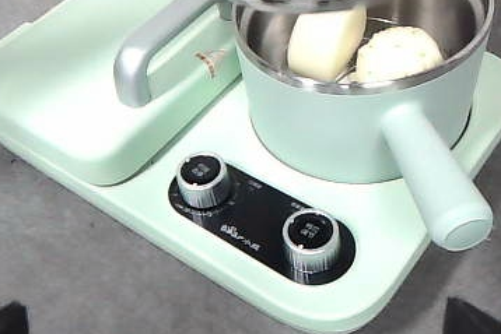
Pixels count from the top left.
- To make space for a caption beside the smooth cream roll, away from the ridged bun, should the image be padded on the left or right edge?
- Left.
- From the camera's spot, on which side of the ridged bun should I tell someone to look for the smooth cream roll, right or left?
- Left.
